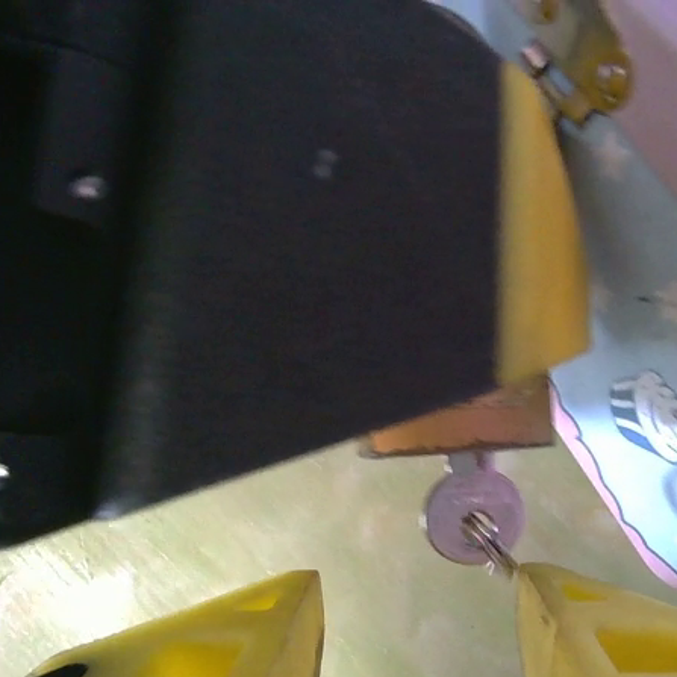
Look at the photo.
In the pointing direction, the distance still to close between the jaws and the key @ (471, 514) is 1 cm.
